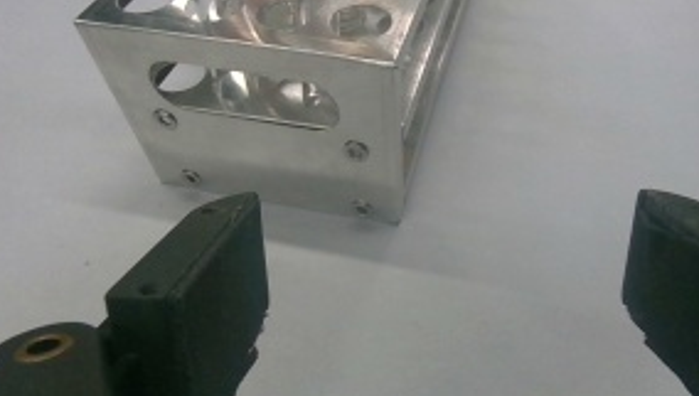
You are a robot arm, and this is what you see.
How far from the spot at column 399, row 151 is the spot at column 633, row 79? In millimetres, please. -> 152 mm
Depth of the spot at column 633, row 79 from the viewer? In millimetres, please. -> 253 mm
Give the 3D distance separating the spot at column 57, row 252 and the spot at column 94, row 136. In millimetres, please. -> 63 mm
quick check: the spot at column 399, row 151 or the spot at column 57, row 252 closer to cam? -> the spot at column 399, row 151
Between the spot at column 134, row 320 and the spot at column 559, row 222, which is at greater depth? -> the spot at column 559, row 222
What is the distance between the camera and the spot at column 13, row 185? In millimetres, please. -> 236 mm
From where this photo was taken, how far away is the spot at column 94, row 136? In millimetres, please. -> 252 mm
